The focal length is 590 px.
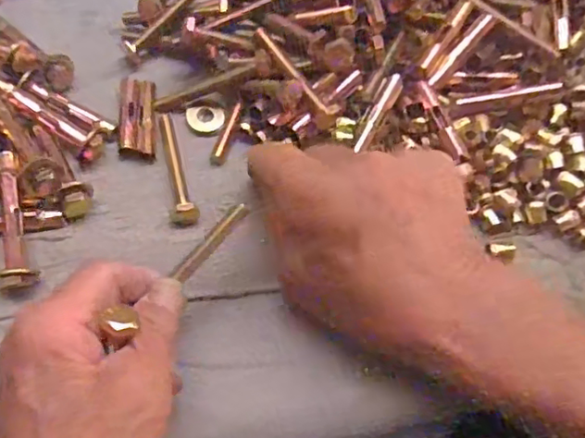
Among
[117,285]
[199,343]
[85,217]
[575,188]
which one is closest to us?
[117,285]

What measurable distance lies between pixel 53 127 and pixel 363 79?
160 millimetres

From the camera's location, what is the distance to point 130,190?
0.950 feet

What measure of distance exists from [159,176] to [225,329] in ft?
0.29

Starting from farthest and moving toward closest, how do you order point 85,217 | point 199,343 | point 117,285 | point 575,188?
point 575,188, point 85,217, point 199,343, point 117,285

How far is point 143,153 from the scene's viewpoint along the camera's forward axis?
0.966 ft

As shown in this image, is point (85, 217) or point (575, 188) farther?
point (575, 188)

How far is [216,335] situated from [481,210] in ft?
0.46

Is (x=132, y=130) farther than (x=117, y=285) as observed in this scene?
Yes

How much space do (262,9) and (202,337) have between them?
7.11 inches

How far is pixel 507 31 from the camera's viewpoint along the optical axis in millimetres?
319

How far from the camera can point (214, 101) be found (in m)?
0.32

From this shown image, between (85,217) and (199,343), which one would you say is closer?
(199,343)

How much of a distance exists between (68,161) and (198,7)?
4.59 inches

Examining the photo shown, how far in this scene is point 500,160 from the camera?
1.005 ft

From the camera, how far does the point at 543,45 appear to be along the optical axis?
32.0cm

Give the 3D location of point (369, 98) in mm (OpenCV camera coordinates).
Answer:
(35, -60, 306)

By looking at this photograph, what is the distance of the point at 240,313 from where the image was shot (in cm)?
26.2

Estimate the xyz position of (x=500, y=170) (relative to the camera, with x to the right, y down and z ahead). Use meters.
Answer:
(0.095, -0.023, 0.304)

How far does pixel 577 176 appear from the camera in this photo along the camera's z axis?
0.31m

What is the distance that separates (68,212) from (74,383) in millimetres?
116

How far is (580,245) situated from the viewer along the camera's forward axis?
0.30m

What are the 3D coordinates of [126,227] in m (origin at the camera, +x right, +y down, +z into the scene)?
(-0.082, 0.004, 0.276)
